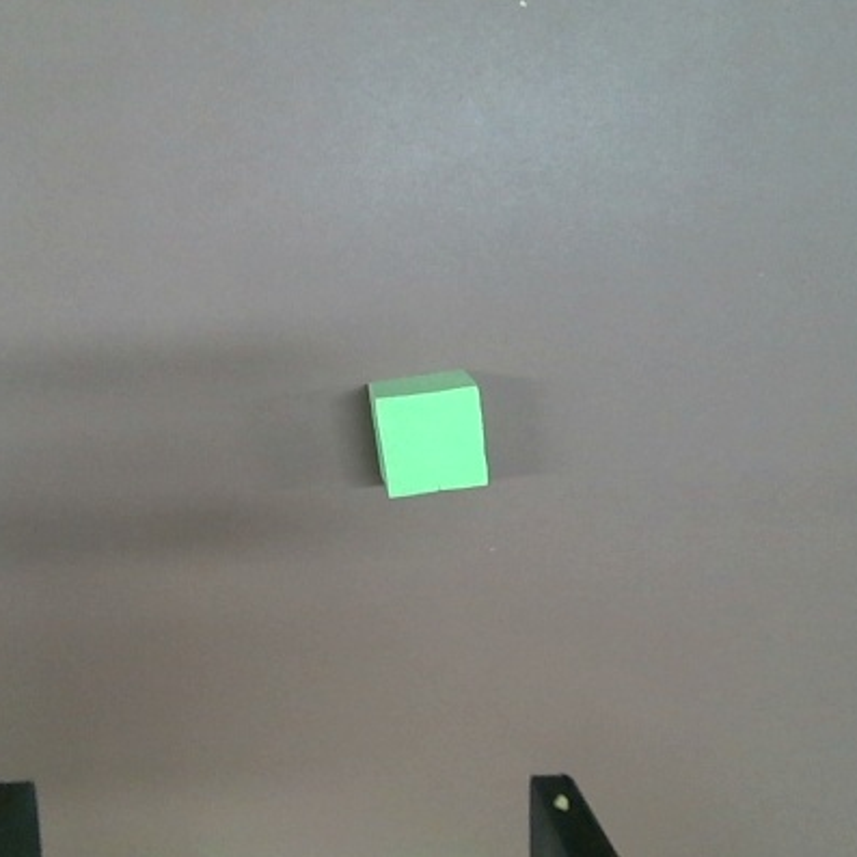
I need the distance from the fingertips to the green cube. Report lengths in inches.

13.1

